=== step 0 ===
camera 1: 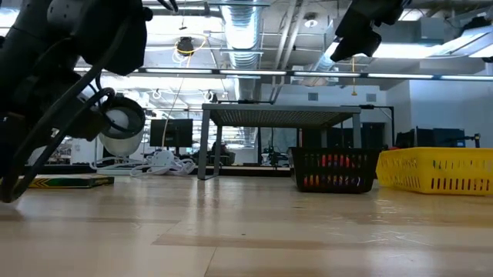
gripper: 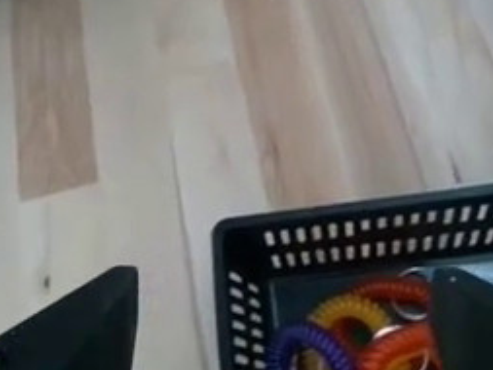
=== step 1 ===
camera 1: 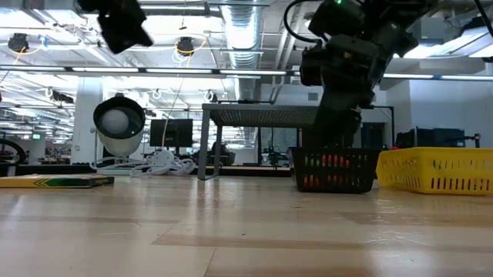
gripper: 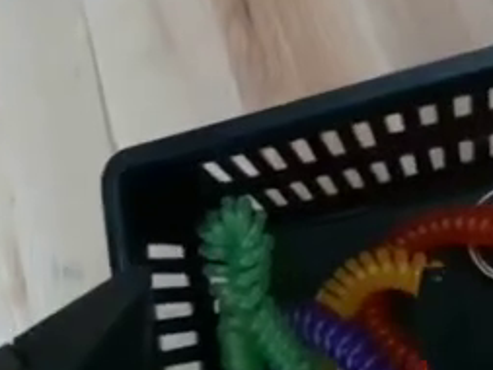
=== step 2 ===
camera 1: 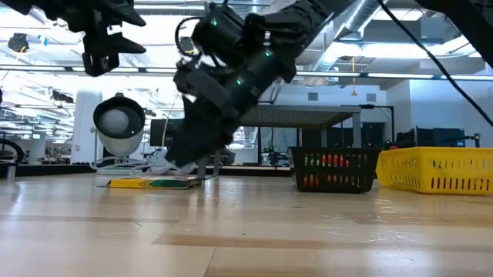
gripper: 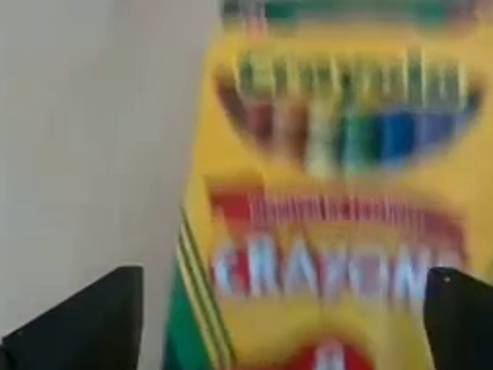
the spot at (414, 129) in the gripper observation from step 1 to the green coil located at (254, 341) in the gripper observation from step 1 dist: 5.9 centimetres
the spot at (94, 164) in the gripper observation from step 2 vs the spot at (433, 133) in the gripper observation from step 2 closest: the spot at (433, 133) in the gripper observation from step 2
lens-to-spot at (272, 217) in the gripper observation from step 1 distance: 17.4 centimetres
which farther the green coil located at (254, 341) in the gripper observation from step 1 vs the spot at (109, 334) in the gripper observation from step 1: the green coil located at (254, 341) in the gripper observation from step 1
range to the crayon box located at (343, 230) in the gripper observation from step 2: 11.7 centimetres
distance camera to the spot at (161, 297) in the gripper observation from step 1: 14.2 centimetres
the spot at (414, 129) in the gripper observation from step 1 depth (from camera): 13.7 centimetres
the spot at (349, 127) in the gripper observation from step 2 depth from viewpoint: 12.5 centimetres
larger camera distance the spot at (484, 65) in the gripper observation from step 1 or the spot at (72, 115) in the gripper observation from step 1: the spot at (72, 115) in the gripper observation from step 1
